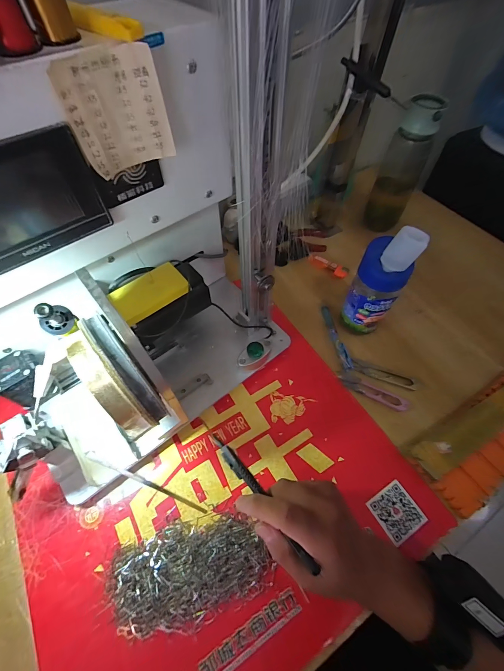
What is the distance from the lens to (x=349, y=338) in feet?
1.598

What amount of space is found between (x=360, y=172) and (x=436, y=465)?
51.9cm

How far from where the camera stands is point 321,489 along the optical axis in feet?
0.953

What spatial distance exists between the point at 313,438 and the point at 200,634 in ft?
0.762

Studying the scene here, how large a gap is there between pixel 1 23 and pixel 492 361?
0.626 meters

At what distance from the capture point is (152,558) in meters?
0.322

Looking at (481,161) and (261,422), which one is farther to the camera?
(481,161)

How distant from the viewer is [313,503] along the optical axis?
27.0 cm

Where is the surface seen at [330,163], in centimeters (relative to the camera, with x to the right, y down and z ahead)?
(13.7, -30.3, 52.6)

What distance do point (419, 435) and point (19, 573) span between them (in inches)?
19.49

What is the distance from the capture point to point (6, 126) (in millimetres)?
199

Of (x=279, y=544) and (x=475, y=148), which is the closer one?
(x=279, y=544)

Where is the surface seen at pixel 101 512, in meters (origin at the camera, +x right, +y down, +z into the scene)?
(-0.178, 0.209, 0.354)

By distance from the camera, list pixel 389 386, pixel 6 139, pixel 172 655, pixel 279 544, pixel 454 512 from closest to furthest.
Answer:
pixel 6 139 < pixel 279 544 < pixel 172 655 < pixel 454 512 < pixel 389 386

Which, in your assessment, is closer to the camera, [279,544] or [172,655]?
[279,544]

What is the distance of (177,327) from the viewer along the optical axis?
463 mm

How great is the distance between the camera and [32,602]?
1.020 ft

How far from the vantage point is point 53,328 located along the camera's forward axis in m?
0.264

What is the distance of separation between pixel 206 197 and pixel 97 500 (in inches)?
15.11

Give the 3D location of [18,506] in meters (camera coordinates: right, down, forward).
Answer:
(-0.276, 0.202, 0.353)

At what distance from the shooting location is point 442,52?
62.3cm

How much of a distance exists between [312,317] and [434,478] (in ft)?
0.898

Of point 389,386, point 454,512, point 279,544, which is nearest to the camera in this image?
point 279,544
